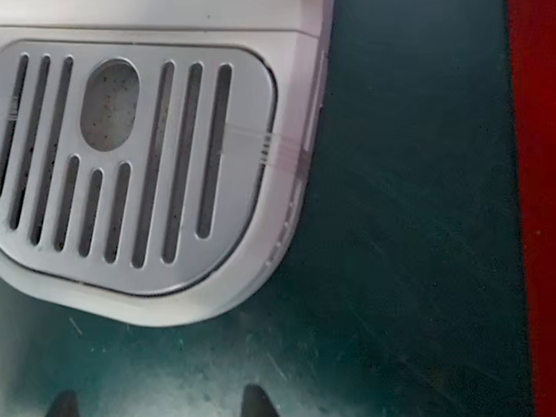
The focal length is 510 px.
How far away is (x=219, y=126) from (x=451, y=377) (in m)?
0.087

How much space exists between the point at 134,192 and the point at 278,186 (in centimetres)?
4.1

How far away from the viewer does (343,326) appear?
0.524 ft

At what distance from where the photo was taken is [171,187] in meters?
0.147

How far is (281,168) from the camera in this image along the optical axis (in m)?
0.145

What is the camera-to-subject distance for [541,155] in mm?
147

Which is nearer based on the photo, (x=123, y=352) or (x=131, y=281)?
(x=131, y=281)

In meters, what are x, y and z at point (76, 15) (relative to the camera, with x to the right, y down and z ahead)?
(-0.063, -0.057, 0.149)

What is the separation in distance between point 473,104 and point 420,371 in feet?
0.231

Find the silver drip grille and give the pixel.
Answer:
(123,164)

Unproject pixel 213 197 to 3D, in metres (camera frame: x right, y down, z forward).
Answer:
(-0.019, -0.003, 0.146)

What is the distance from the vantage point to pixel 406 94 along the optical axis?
6.48 inches

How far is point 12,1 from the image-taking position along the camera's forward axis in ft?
0.472

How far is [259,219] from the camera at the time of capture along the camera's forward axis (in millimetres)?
144

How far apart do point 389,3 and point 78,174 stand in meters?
0.108

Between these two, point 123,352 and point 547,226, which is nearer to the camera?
point 547,226

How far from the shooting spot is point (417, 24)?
166mm
